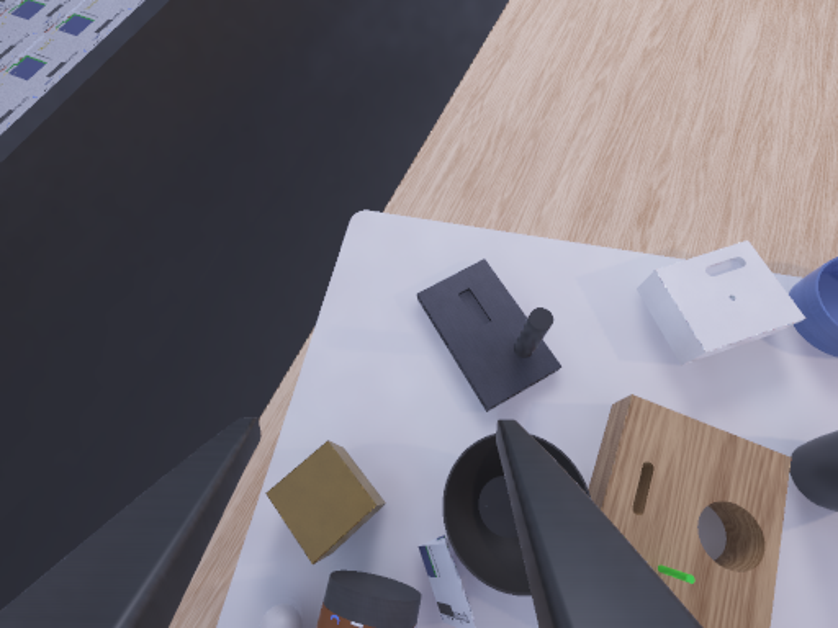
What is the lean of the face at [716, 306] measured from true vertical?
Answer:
about 90°
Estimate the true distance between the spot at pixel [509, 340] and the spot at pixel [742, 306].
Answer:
about 18.5 centimeters
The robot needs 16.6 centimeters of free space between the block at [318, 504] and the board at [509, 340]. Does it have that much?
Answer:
no
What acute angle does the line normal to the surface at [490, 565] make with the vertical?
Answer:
about 61°
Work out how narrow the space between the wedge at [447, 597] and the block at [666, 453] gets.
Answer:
about 7.1 centimeters
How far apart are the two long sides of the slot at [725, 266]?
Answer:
about 1.0 centimeters
